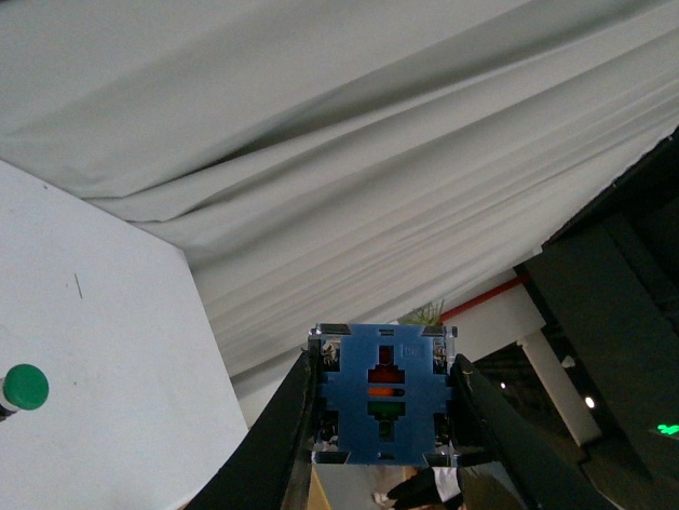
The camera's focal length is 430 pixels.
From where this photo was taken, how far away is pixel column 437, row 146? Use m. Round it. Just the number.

0.91

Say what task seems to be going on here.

A gripper seems to be picking up or moving a small part beside a white table.

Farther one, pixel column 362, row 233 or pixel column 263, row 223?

pixel column 362, row 233

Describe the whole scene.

The view is tilted, with a large draped pale cloth across the top and a white tabletop at the left, where a round green-topped item sits at the edge. Dark gripper fingers reach in from the bottom, with a blue plastic piece between them. The background at the right is dim, with a red bar, a glowing green sign and part of a person low down.

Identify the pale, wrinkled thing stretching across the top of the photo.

It is a large draped cloth, like a curtain.

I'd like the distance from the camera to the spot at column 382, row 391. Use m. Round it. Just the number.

0.09

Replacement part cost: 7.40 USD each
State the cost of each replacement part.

Each replacement part costs 7.40 USD.

